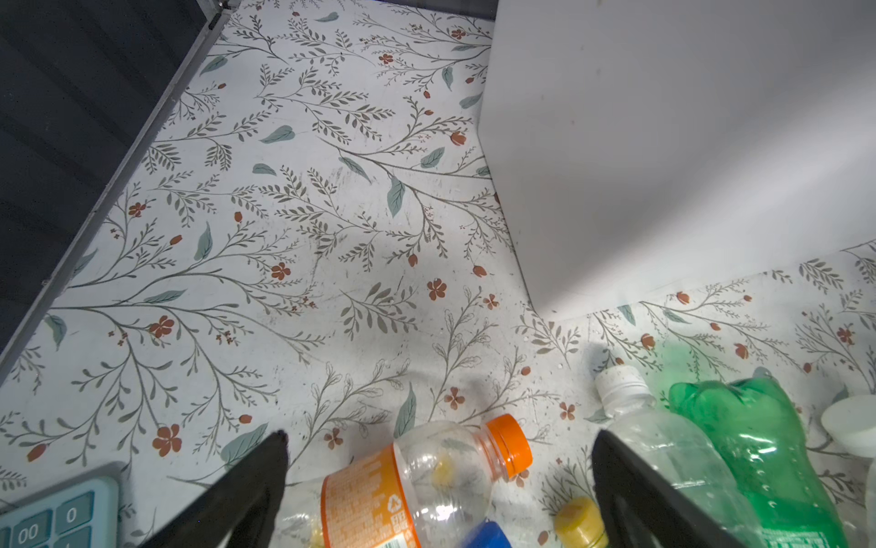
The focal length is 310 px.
> Which direction, left or right, would the green bottle located at x=743, y=413 need to go to end up on the other side of the calculator located at x=86, y=524 as seen by the camera?
left
> Sliding a ruler held flat across the picture from its bottom edge upward, which of the green bottle located at x=743, y=413 or the calculator located at x=86, y=524 does the ruler reach first?
the calculator
> Going left to right through the image, is the green bottle located at x=743, y=413 the first of the green bottle located at x=743, y=413 and the calculator located at x=86, y=524 you would count?
no
